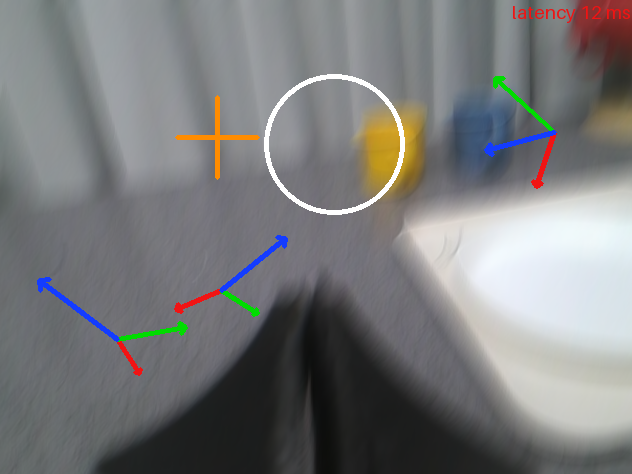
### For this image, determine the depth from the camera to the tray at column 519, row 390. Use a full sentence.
The camera's distance to the tray at column 519, row 390 comes out to 11.9 inches.

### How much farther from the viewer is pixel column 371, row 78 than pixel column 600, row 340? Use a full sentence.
From the viewpoint, pixel column 371, row 78 is farther than pixel column 600, row 340 by approximately 15.7 inches.

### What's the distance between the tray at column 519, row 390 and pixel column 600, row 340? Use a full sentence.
Measured in 3D, the distance from the tray at column 519, row 390 to pixel column 600, row 340 is 2.7 inches.

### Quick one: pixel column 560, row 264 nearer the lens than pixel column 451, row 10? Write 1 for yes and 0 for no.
1

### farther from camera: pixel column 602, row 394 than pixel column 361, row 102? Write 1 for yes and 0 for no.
0

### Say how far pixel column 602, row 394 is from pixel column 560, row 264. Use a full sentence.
The direct distance between pixel column 602, row 394 and pixel column 560, row 264 works out to 5.4 inches.

